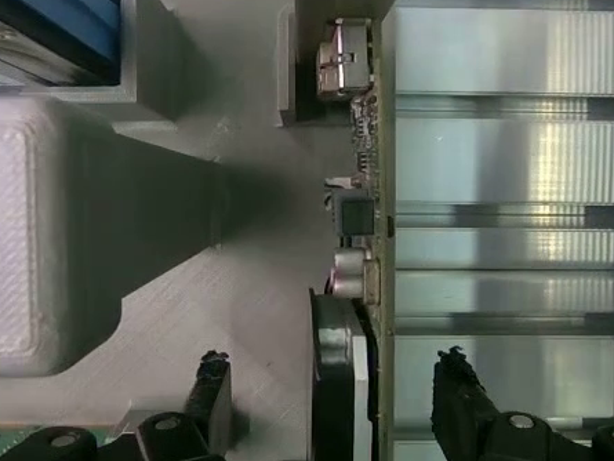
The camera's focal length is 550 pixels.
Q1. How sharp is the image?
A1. Slightly soft and grainy

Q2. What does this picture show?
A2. A close view from above of a circuit board standing on edge beside ridged, shiny panels, with a grey moulded block on the left and two dark gripper fingers at the bottom.

Q3. Camera-to-point located at (360, 243) range? No need to be exact.
A3. I'd say 5 in.

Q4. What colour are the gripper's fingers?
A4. The gripper's fingers are black.

Q5. Who is nearer to the camera, pixel (10, 43) or pixel (446, 249)?
A5. Pixel (10, 43) is closest.

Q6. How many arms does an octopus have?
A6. An octopus has eight arms.

